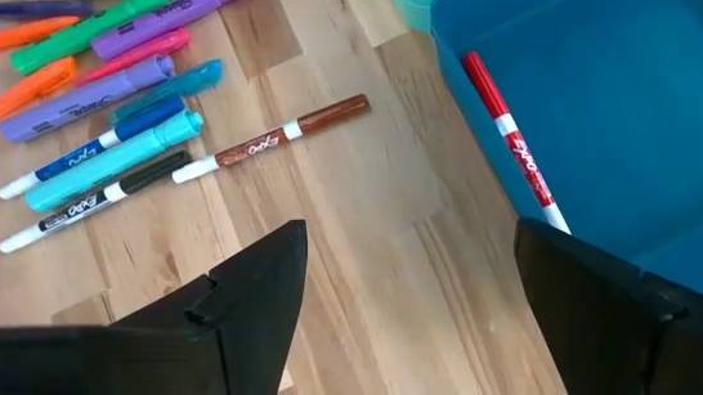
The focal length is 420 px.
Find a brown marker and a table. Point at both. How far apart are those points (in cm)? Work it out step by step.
Brown marker: pixel (273, 138), depth: about 27.0 cm
Table: pixel (408, 254), depth: about 25.4 cm
Gap in the image plane: about 11.1 cm
Depth gap = 27.0 - 25.4 = 1.6 cm
Total distance = sqrt(gap in the image plane^2 + depth gap^2) = sqrt(11.1^2 + 1.6^2) = 11.2 cm
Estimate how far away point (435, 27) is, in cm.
21.7
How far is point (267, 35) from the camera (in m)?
0.293
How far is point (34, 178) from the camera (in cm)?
27.8
